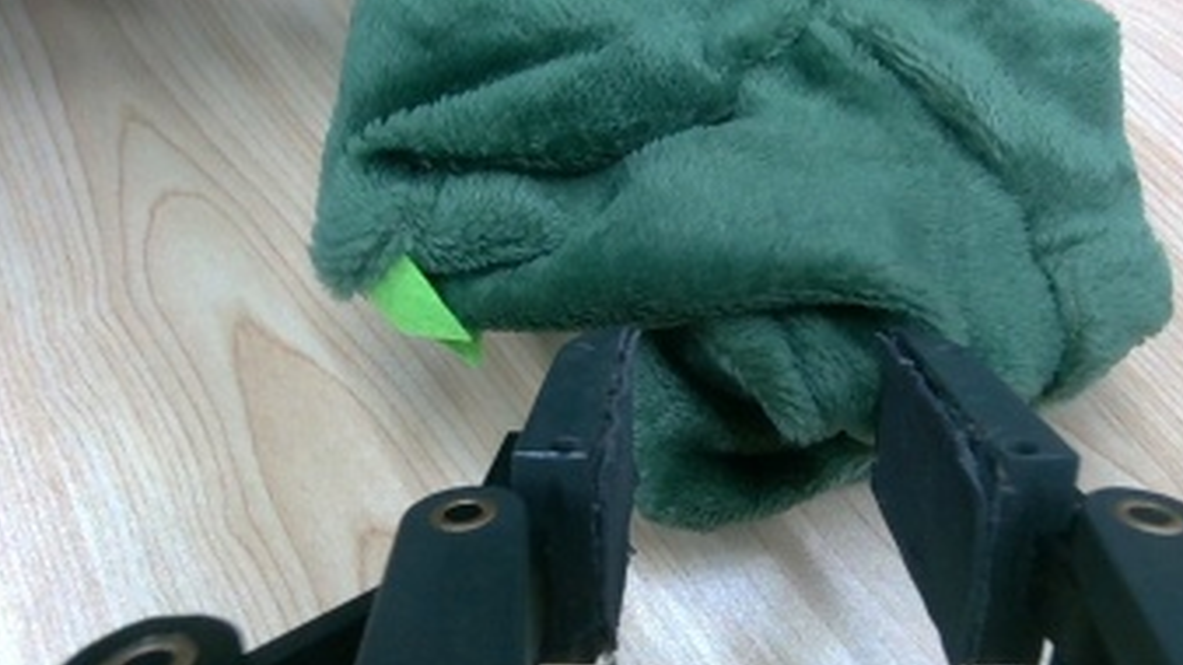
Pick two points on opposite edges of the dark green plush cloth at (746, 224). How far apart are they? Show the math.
True span ≈ 13.8 cm
Opposite edges: (320, 224), (1142, 224)
Span in the image = 1142 - 320 = 822 px
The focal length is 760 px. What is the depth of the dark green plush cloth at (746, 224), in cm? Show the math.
Depth = focal length × true span / span in the image = 760 × 13.8 / 822 = 12.8 cm
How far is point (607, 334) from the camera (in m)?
0.101
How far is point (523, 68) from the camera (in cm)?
12.4
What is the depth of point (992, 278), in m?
0.120
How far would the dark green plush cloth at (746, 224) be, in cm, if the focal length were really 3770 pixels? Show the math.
Depth = focal length × true span / span in the image = 3770 × 13.8 / 822 = 63.3 cm
